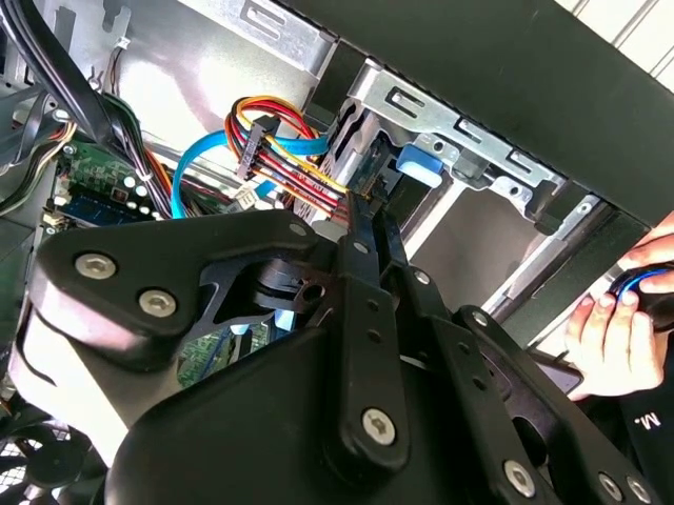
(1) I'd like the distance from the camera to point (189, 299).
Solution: 7.5 centimeters
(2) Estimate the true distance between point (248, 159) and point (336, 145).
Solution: 6.0 centimeters
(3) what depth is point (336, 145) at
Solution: 19.9 centimeters
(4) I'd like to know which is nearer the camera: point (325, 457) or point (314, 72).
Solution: point (325, 457)
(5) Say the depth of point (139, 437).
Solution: 5.6 centimeters
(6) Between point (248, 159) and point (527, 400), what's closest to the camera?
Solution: point (527, 400)
